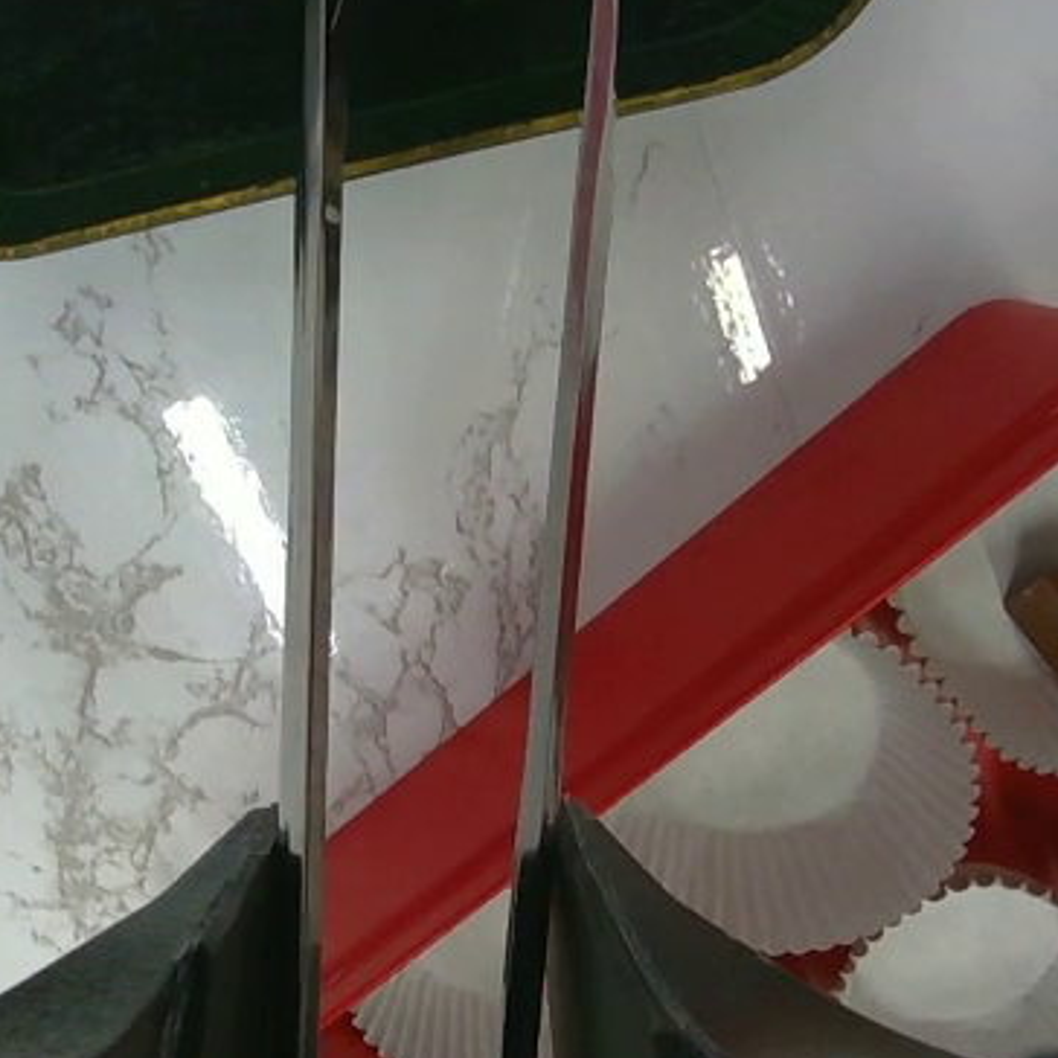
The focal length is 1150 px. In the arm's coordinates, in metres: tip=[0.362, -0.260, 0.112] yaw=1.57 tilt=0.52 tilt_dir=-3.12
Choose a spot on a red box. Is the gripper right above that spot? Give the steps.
Red box: pixel (1021, 382)
Where the gripper would land: (425, 607)
Offset right in the image ≈ 0.096 m
Offset up in the image ≈ 0.050 m
Image right, in the arm's axes = (cos(yaw), sin(yaw)) = (cos(1.57), sin(1.57)) = (0.001, 1.000)
Image up, in the arm's axes = (-sin(yaw), cos(yaw)) = (-1.000, 0.001)
Move = offset right · image right + offset up · image up = 0.096 · (0.001, 1.000) + 0.050 · (-1.000, 0.001) = (-0.050, 0.096) m
New position = tip + move = (0.362, -0.260) + (-0.050, 0.096) = (0.312, -0.164) m
Length of the move = √((-0.050)² + 0.096²) = 0.108 m
Lined up (within 0.02 m)? 0.108 ≥ 0.02, so no
